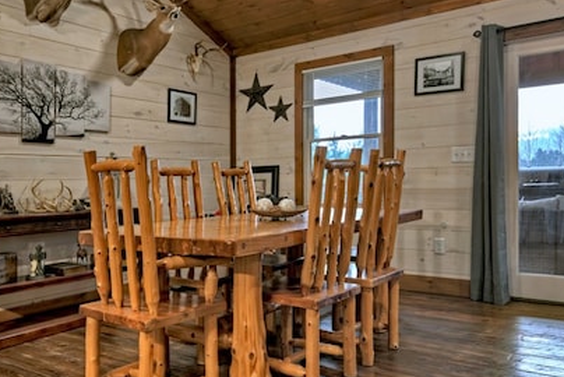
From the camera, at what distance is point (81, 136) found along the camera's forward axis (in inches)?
154

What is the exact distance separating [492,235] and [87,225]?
2930 millimetres

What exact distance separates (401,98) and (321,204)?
251 centimetres

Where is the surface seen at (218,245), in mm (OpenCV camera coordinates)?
(-237, 207, 1939)

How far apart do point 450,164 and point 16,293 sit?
341 cm

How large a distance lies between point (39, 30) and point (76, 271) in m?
1.74

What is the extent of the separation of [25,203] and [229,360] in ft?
6.05

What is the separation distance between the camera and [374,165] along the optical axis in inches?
102

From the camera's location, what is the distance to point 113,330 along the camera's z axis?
3.38 m

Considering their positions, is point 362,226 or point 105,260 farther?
point 362,226

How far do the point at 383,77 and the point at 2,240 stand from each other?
3.33 meters

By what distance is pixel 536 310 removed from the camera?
3.95 metres

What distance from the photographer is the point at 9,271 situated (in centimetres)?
325

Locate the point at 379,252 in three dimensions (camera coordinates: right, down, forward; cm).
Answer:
(53, 35, 301)

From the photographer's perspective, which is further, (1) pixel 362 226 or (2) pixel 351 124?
(2) pixel 351 124

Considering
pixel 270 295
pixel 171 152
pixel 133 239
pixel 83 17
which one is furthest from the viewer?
pixel 171 152

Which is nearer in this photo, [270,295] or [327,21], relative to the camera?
[270,295]

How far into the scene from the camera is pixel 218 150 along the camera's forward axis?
5.38 meters

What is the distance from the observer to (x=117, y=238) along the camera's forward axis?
2.01 meters

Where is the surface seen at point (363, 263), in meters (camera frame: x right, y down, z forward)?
(0.42, 0.38, 2.82)

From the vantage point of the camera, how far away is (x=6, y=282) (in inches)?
127

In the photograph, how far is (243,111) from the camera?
5.53 metres

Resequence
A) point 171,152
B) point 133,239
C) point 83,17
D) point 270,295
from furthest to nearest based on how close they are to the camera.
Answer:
point 171,152
point 83,17
point 270,295
point 133,239
